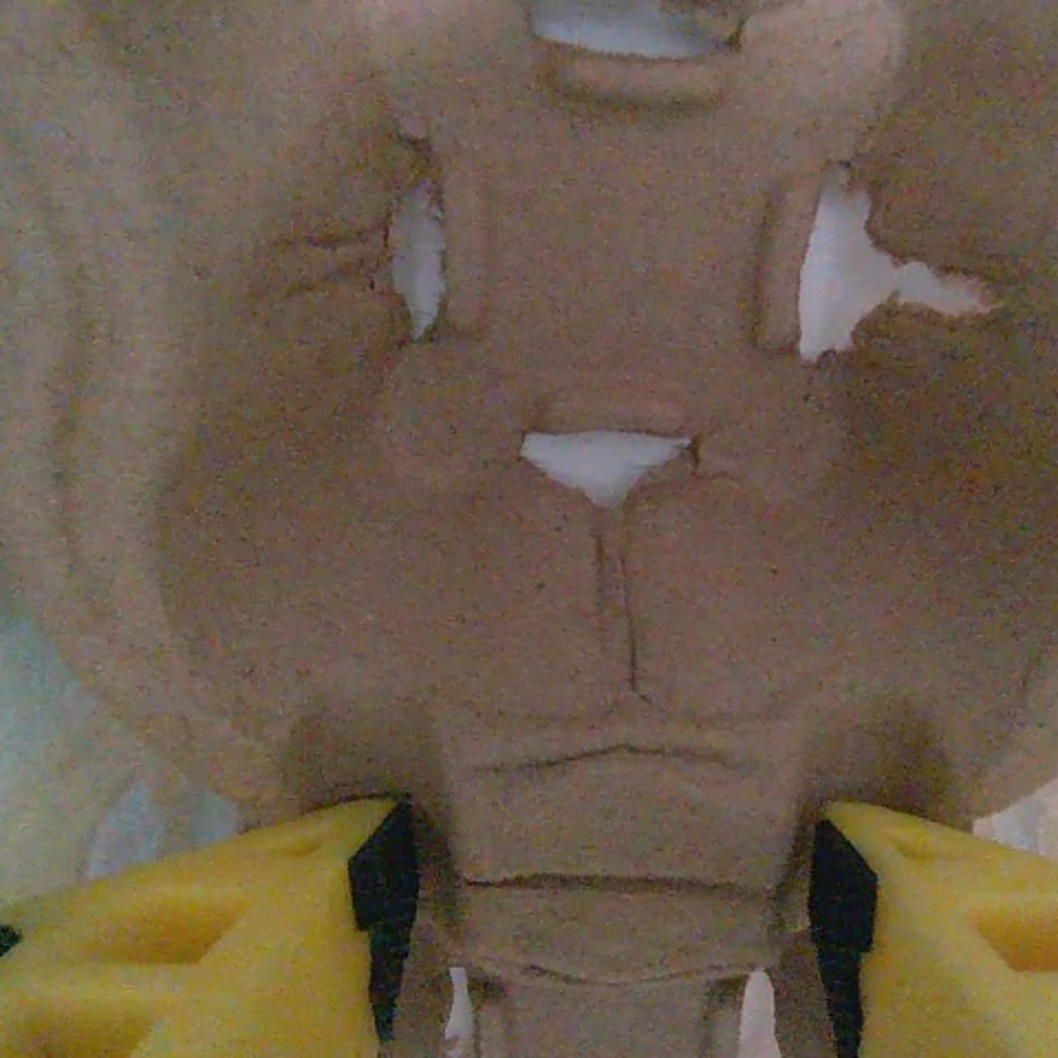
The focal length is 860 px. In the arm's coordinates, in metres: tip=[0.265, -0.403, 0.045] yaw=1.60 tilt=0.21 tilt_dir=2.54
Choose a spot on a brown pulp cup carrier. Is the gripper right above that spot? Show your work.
Brown pulp cup carrier: at (616, 549)
Going straight down, the gripper lands at: (606, 842)
Offset right in the picture ≈ 0.004 m
Offset up in the picture ≈ 0.028 m
Picture right, in the arm's axes = (cos(yaw), sin(yaw)) = (cos(1.60), sin(1.60)) = (-0.029, 1.000)
Picture up, in the arm's axes = (-sin(yaw), cos(yaw)) = (-1.000, -0.029)
Move = offset right × picture right + offset up × picture up = 0.004 × (-0.029, 1.000) + 0.028 × (-1.000, -0.029) = (-0.028, 0.003) m
New position = tip + move = (0.265, -0.403) + (-0.028, 0.003) = (0.237, -0.400) m
Distance to move = √((-0.028)² + 0.003²) = 0.028 m
Lined up (within 0.02 m)? 0.028 ≥ 0.02, so no
